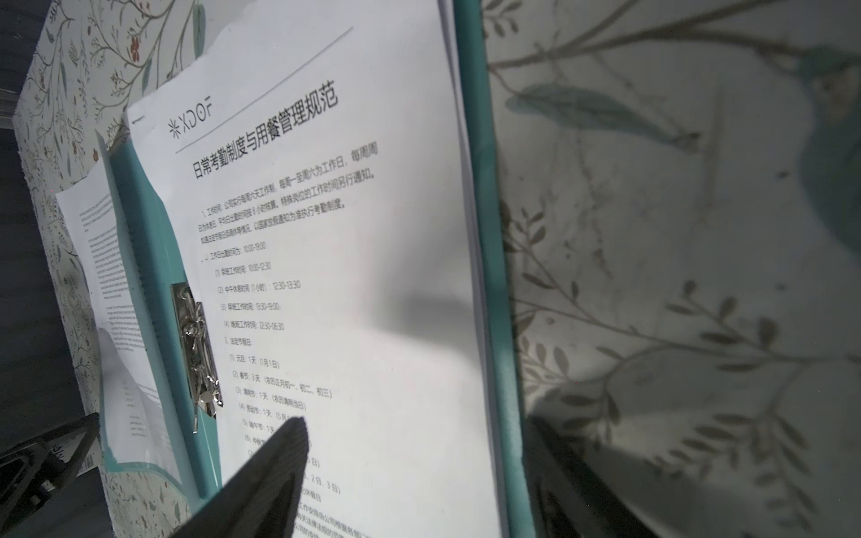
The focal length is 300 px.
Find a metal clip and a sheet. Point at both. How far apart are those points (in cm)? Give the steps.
Metal clip: at (204, 389), depth ~ 21.4 cm
Sheet: at (132, 415), depth ~ 31.5 cm
Offset across the image ~ 16.1 cm
Depth offset = 31.5 - 21.4 = 10.1 cm
Straight-line distance = sqrt(offset across the image**2 + depth offset**2) = sqrt(16.1**2 + 10.1**2) = 19.0 cm
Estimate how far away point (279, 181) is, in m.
0.14
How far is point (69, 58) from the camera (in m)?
0.29
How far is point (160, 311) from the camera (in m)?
0.23
